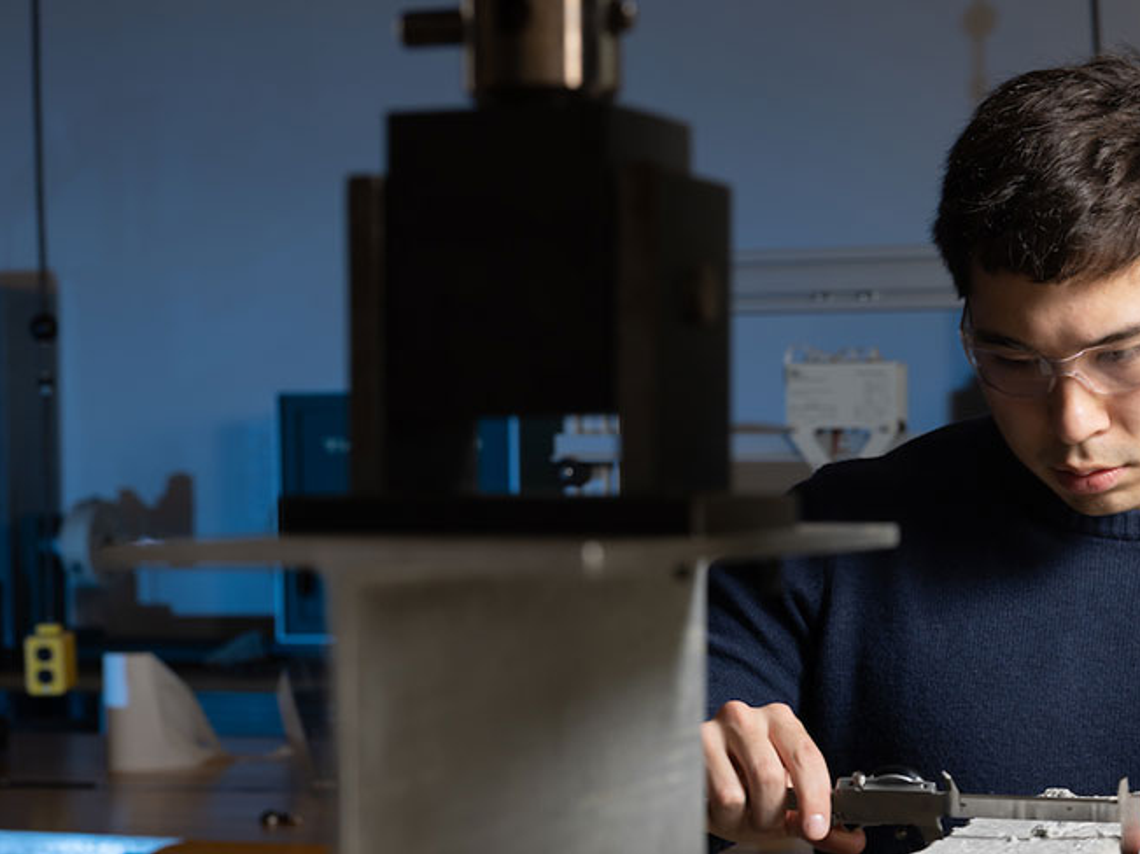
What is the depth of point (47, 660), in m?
4.172
